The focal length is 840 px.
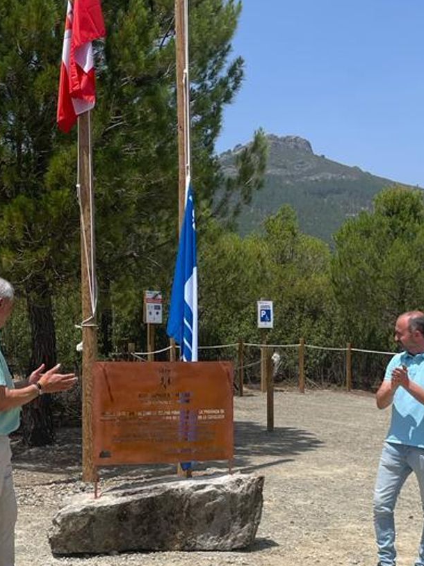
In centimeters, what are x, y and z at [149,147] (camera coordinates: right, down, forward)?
(-75, -162, 1039)

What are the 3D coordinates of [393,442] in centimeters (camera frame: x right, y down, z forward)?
(113, 99, 513)

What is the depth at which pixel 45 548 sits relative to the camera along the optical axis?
6265 millimetres

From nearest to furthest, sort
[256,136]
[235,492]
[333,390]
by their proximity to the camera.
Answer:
1. [235,492]
2. [256,136]
3. [333,390]

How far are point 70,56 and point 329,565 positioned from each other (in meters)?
5.34

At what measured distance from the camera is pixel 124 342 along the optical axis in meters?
21.1

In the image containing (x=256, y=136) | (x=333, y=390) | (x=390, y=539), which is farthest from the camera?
(x=333, y=390)

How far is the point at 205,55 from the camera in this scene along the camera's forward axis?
40.5 feet

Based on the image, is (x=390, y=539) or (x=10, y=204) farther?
(x=10, y=204)

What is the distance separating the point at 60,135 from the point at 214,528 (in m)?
5.57

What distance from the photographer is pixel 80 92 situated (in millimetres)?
8310

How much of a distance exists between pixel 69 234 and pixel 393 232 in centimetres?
1790

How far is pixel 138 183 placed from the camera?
34.3ft

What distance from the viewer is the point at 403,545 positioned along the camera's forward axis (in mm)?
6284

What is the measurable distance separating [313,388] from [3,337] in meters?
9.32

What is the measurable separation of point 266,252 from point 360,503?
21.6 m

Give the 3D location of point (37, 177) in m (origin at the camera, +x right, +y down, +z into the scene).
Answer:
(-2.04, -1.22, 10.12)

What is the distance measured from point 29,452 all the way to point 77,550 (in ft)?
17.4

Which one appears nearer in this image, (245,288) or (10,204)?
(10,204)

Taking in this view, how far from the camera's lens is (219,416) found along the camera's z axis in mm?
6971

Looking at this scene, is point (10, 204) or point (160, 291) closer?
point (10, 204)

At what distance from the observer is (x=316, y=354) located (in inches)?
1012

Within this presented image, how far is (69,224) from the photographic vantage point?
32.1 ft
